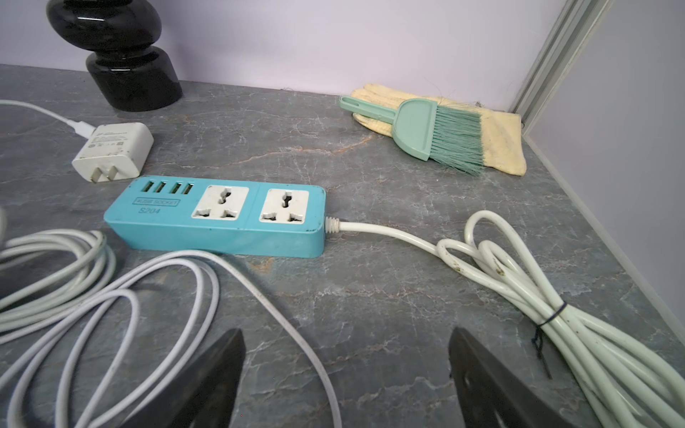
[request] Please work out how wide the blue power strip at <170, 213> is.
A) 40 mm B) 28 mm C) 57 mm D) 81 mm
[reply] C
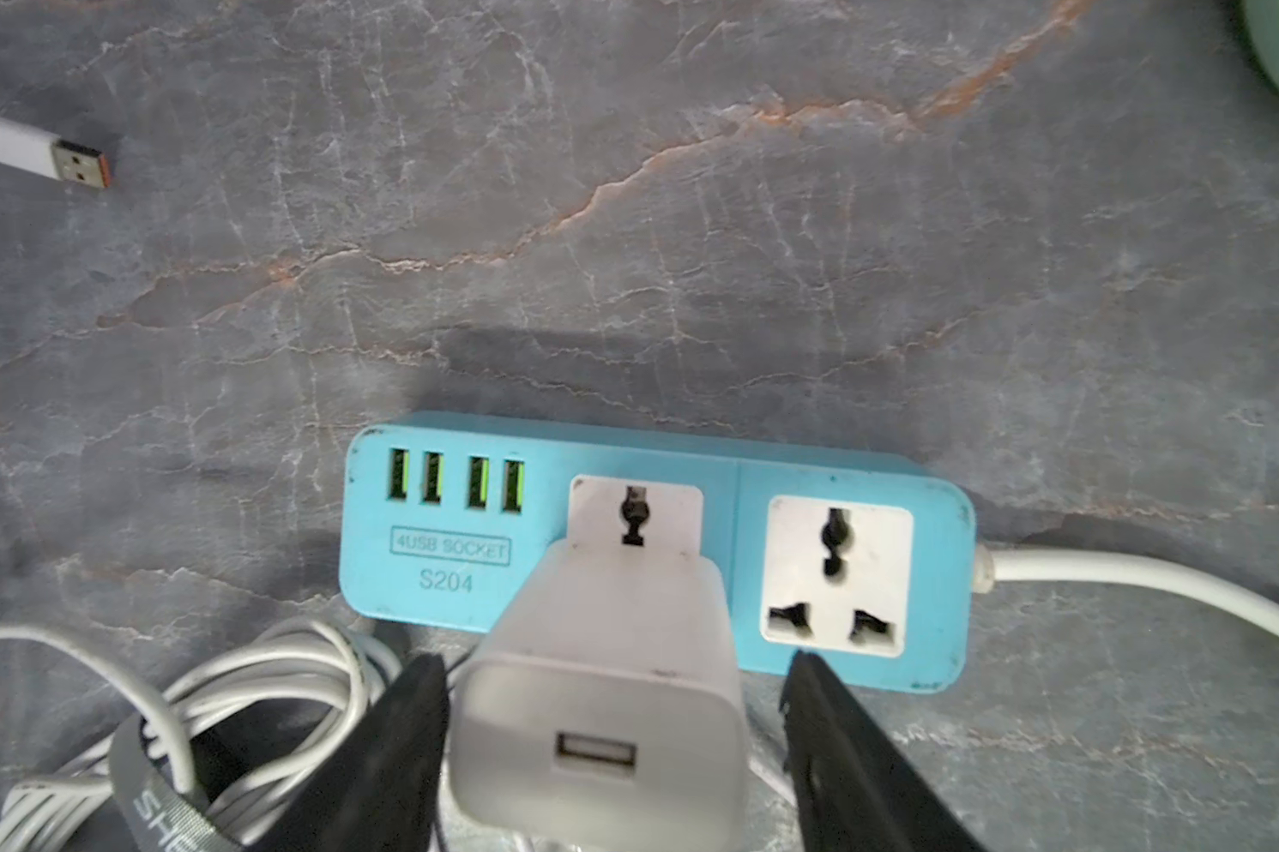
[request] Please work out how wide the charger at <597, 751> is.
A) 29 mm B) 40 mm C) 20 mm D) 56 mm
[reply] B
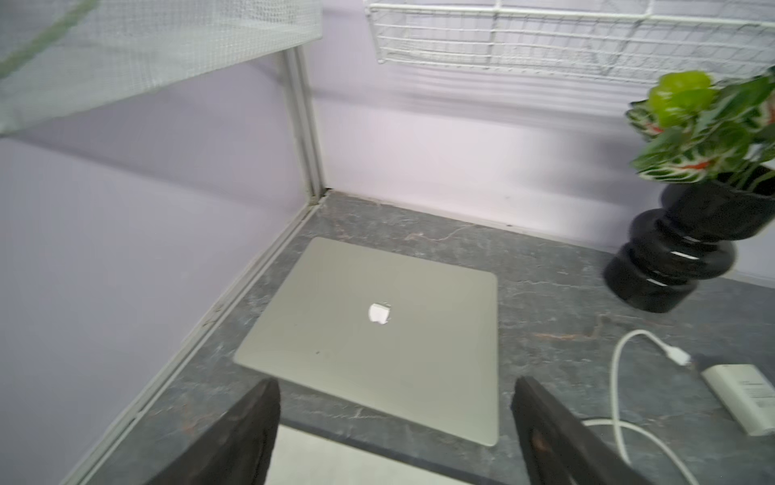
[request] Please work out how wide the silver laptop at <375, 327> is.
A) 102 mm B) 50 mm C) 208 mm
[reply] C
